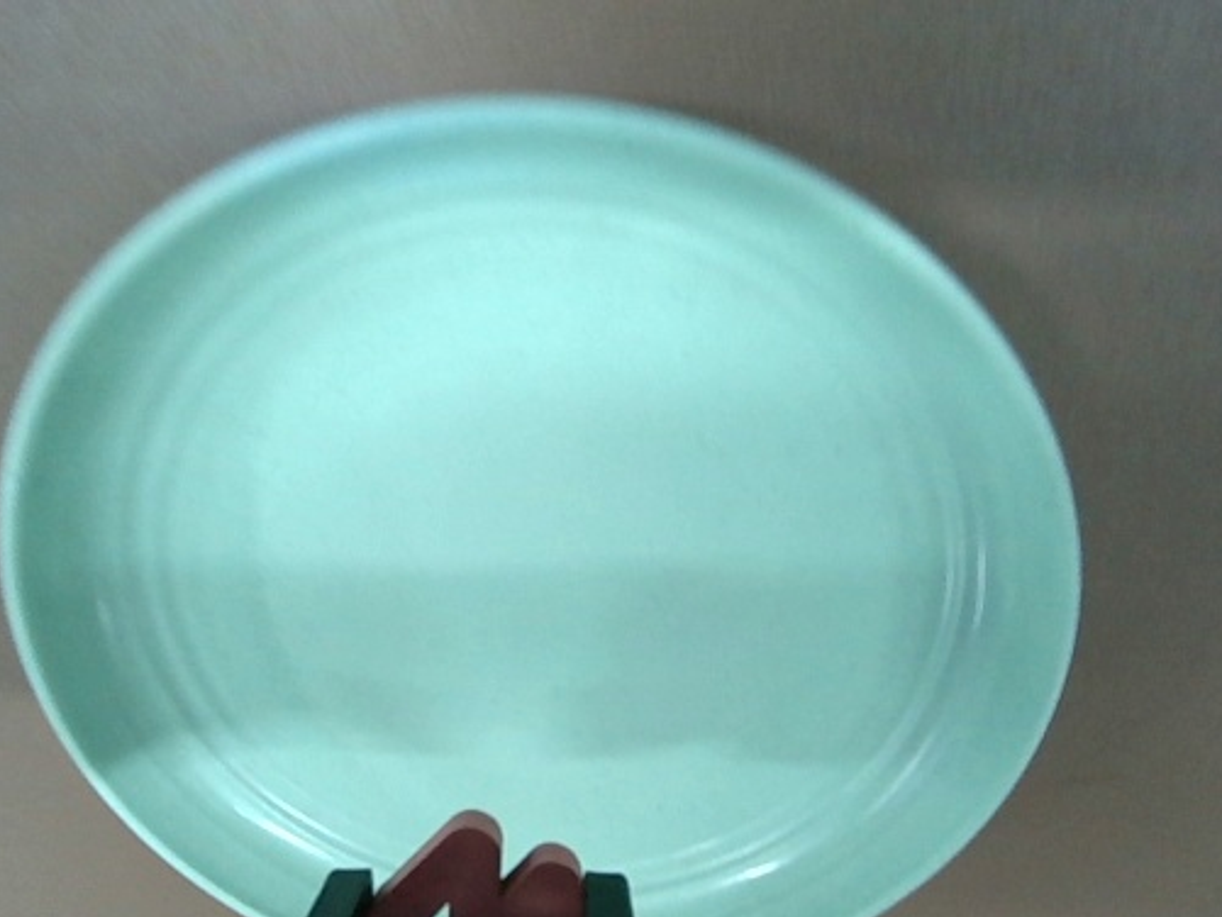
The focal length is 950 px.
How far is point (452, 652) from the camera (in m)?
0.21
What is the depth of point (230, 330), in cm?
17.0
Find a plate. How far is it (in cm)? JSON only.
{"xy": [530, 462], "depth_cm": 18.3}
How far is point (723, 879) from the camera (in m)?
0.23
